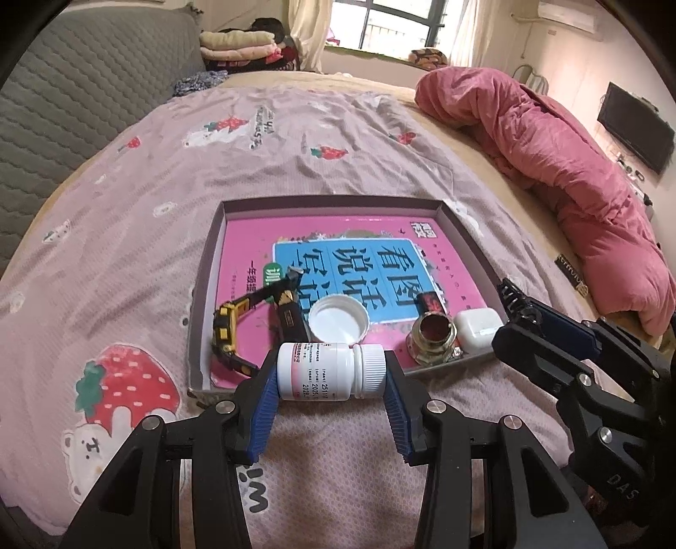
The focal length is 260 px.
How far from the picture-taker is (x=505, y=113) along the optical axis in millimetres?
540

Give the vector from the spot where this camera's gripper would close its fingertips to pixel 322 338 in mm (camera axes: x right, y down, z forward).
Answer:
(-9, 4, 71)

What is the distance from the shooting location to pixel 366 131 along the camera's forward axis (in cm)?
55.1

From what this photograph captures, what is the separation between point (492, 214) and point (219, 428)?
47.9 centimetres

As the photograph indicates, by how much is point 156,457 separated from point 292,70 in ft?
6.77

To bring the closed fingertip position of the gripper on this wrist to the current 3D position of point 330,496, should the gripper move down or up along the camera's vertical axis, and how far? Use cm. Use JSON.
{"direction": "down", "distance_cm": 11.7}

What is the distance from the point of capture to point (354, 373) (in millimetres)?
104

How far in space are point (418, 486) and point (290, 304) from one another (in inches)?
7.17

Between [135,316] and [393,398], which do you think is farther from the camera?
[135,316]

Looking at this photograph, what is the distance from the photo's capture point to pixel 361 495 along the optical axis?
14.8 cm

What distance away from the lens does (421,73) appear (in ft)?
6.60

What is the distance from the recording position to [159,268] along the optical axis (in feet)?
0.77

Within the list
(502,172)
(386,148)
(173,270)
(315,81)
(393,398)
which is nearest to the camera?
(393,398)

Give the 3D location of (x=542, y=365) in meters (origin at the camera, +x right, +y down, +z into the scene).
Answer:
(0.085, 0.031, 0.078)

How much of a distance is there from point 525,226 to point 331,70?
102.75 inches

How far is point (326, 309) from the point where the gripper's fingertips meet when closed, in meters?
0.09

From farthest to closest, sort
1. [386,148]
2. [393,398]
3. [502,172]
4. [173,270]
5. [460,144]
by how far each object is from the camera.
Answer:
1. [460,144]
2. [502,172]
3. [386,148]
4. [173,270]
5. [393,398]

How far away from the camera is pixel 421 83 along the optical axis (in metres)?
0.77

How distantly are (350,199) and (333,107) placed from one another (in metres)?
0.49

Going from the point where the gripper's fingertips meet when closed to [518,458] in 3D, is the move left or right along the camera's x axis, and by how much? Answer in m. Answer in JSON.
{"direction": "right", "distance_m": 0.052}

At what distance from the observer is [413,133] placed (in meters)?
0.54

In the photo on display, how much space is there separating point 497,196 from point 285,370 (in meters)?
0.61

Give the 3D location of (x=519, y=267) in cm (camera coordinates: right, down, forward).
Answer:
(28.7, -3.3, 32.9)

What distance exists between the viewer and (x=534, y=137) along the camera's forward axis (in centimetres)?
45.4

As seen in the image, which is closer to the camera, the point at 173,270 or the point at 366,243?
the point at 173,270

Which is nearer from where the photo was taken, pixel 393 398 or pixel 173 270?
pixel 393 398

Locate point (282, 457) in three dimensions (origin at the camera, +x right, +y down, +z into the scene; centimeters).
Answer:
(-3.8, 12.5, 16.2)
